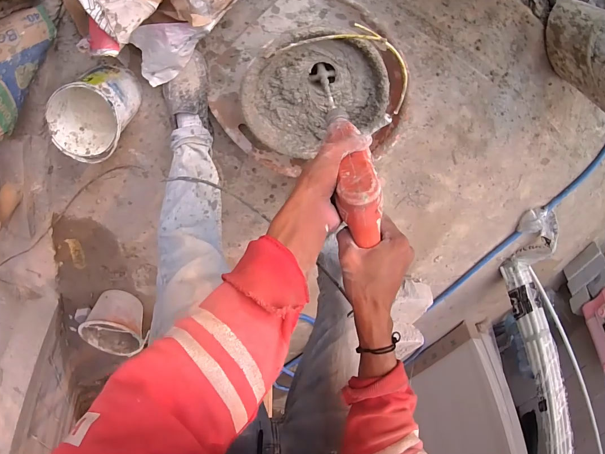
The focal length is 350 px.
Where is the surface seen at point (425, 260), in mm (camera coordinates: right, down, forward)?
(487, 121, 1291)

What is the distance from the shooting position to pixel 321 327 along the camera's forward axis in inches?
22.93

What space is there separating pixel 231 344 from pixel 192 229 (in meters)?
0.37

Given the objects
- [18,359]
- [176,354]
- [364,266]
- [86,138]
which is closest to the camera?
[176,354]

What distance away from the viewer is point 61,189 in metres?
0.90

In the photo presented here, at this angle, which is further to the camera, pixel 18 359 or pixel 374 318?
pixel 18 359

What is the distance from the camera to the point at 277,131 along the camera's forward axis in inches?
27.73

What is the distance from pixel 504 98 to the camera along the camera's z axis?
843 mm

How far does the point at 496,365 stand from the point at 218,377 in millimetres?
1741

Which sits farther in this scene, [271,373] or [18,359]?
[18,359]

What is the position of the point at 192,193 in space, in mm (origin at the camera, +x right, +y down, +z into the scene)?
(-218, -69, 664)

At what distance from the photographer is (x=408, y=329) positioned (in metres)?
1.36

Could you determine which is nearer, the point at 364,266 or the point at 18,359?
the point at 364,266

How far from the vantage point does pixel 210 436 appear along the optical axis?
267mm

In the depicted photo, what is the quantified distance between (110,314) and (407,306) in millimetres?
1180

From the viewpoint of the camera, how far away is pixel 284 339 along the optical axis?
0.33 metres

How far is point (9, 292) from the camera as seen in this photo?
1.10 m

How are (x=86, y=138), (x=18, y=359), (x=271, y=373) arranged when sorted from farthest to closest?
(x=18, y=359), (x=86, y=138), (x=271, y=373)

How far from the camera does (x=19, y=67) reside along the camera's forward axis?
1.508 ft

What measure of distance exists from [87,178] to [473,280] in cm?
155.0

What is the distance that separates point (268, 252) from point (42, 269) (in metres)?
1.23

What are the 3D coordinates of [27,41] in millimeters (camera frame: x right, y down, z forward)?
(-506, -389, 444)

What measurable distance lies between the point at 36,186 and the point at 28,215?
113mm
